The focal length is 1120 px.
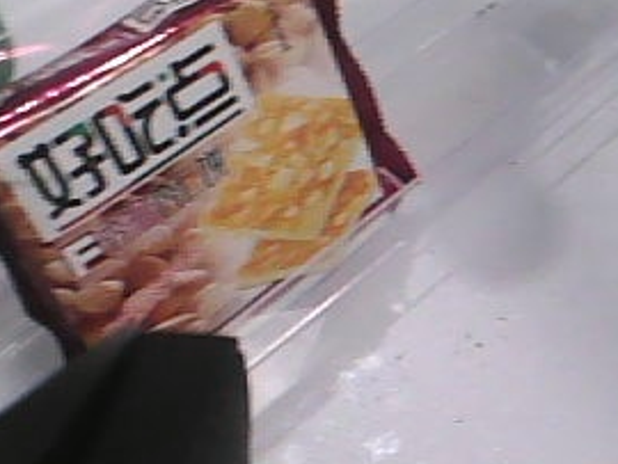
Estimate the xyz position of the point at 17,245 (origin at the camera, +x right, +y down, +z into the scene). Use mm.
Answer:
(-88, 4, 363)

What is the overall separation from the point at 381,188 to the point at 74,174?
0.13m

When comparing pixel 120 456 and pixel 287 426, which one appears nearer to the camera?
pixel 120 456

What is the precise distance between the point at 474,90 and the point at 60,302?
0.21m

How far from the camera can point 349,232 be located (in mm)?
433

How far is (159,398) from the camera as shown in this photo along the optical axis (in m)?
0.11

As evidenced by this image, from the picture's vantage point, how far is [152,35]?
364 millimetres

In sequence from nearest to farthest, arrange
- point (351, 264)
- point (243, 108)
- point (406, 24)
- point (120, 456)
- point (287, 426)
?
point (120, 456) → point (243, 108) → point (287, 426) → point (351, 264) → point (406, 24)

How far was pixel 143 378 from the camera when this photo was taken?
110 mm

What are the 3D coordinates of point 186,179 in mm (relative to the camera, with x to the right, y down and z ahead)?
(-40, -18, 380)

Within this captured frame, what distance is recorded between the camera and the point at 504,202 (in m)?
0.46

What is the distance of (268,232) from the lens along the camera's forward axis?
1.343 ft

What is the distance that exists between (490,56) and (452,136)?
52 mm

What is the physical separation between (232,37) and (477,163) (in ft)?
0.47

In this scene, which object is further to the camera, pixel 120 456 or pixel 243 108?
pixel 243 108

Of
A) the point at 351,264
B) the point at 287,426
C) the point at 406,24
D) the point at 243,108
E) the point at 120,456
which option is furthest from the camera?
the point at 406,24

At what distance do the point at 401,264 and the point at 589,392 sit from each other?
0.09 meters

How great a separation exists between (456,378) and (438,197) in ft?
0.28

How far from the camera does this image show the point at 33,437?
0.313 feet

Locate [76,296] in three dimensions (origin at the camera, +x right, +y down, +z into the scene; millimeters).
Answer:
(-73, 20, 375)

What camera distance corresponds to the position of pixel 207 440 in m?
0.10

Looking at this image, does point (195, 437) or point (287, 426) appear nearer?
point (195, 437)

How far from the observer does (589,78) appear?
49.3cm
